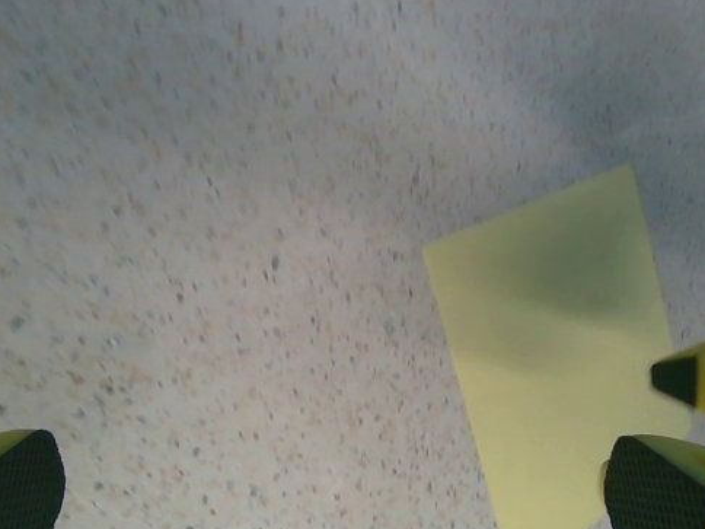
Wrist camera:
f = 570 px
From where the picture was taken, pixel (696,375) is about 28 centimeters away.
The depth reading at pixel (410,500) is 26 centimeters.
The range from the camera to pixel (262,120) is 23 centimeters.
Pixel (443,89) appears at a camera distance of 29 centimeters.
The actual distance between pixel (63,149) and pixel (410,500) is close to 21 centimeters.
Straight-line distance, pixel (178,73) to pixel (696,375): 27 centimeters.
